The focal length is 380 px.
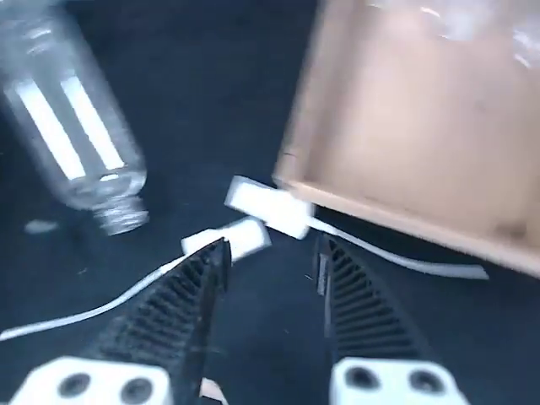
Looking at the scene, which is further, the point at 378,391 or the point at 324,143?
the point at 324,143

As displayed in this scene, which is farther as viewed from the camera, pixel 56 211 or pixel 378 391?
pixel 56 211

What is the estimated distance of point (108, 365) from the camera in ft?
0.25

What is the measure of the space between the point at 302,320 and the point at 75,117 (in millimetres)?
171

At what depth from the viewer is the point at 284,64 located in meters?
0.20

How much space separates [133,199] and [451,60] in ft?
0.61

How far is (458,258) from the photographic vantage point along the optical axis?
0.23 metres

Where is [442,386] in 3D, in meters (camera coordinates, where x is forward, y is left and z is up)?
(0.073, -0.034, -0.036)

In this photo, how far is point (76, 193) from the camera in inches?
8.05

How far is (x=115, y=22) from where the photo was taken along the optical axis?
0.630ft

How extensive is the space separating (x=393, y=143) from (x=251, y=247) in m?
0.10

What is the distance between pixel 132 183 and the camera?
0.20 m

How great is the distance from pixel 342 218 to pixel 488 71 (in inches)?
4.39

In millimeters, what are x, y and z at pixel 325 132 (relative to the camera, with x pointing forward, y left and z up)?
(207, -32, 36)

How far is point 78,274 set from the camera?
213 millimetres

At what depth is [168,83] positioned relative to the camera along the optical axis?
0.20 meters

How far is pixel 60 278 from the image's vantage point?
0.700ft

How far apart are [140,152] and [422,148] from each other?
0.15 metres

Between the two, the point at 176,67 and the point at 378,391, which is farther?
the point at 176,67

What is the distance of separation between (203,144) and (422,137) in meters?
0.12

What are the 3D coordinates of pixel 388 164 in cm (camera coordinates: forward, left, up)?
(21.2, -6.8, 1.9)
